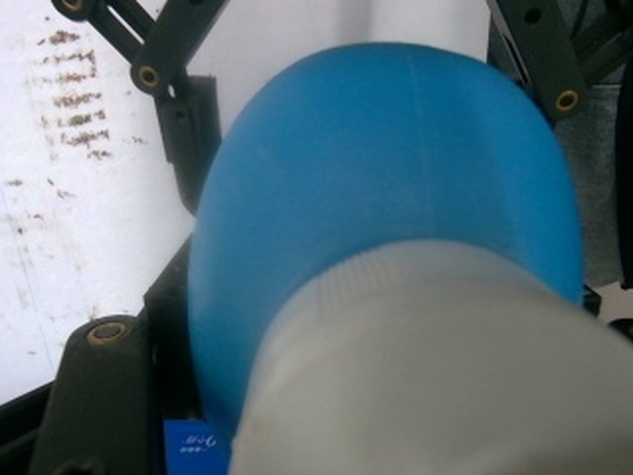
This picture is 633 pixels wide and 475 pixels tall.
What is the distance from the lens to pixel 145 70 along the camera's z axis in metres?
0.105

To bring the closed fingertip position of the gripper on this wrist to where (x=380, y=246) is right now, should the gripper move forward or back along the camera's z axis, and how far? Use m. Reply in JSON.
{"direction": "back", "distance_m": 0.037}

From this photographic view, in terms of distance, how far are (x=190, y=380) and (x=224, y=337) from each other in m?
0.019

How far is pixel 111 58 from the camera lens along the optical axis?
241 millimetres

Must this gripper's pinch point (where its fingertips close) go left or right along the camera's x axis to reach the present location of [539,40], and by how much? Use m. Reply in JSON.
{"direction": "right", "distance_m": 0.041}

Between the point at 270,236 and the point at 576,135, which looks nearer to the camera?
the point at 270,236

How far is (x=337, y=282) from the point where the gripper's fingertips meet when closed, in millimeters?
44

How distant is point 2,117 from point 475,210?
11.21 inches

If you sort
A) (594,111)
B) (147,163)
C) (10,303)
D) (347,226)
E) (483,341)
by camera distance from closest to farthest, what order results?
(483,341), (347,226), (147,163), (10,303), (594,111)

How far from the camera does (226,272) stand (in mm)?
84

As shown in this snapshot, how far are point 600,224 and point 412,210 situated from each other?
0.401 m

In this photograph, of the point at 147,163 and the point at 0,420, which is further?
the point at 147,163

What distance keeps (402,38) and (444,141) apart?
0.601 feet

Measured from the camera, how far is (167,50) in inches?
4.02

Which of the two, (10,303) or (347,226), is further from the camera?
(10,303)

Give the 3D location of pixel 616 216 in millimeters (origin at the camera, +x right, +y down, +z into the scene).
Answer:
(268, -19, 386)

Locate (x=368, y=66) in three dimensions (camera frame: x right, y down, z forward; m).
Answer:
(0.010, -0.034, 0.086)

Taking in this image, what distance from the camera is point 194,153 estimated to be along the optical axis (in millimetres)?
122

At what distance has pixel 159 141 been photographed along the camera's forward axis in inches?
10.09

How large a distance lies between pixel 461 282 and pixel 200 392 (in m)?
0.061

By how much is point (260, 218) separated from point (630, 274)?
47.1 centimetres

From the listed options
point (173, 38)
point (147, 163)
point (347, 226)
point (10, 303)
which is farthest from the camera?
point (10, 303)

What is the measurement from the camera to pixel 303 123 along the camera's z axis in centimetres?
8.3

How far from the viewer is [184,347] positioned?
0.314 feet

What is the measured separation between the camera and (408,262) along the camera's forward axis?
0.070 meters

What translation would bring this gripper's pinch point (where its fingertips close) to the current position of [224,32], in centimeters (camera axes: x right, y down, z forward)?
(-5.9, -12.2, 12.4)

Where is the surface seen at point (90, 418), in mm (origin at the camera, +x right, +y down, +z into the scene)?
(-35, 28, 65)
